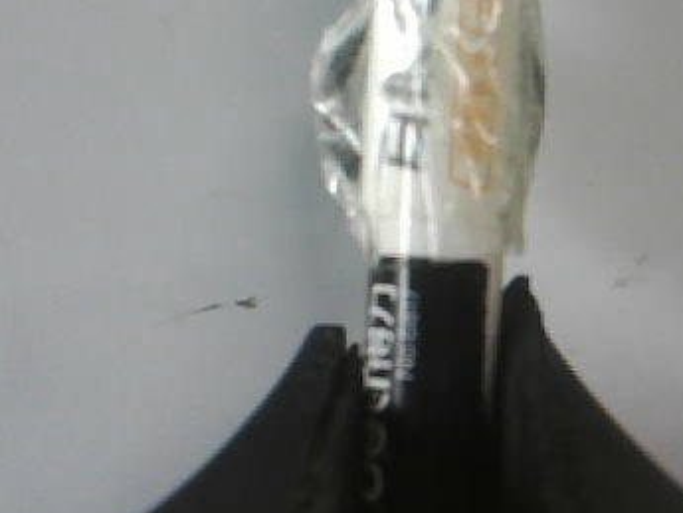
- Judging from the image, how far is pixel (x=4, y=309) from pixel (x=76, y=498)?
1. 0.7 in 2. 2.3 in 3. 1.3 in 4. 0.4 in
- 3
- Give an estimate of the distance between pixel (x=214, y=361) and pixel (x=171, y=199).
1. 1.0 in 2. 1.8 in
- 1
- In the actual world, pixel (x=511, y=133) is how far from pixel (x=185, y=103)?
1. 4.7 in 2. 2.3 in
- 2
